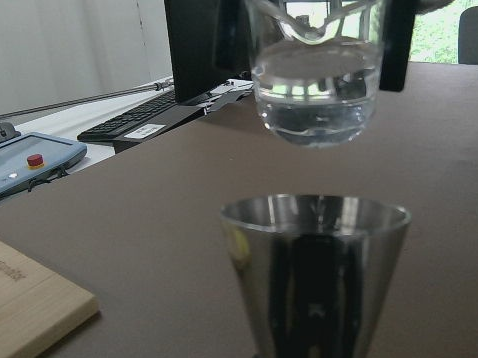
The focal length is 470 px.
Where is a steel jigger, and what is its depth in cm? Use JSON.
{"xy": [314, 272], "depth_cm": 10.4}
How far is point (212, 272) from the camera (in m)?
0.455
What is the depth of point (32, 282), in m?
0.435
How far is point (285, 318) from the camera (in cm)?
11.1
